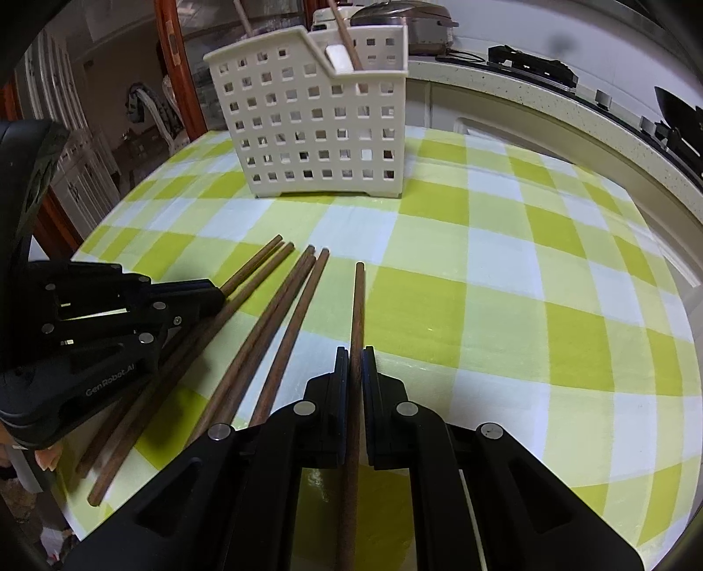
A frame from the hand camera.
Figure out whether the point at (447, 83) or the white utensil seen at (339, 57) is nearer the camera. The white utensil seen at (339, 57).
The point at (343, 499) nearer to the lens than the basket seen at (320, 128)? Yes.
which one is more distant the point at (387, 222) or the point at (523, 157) The point at (523, 157).
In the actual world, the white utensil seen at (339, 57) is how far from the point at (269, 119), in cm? 8.2cm.
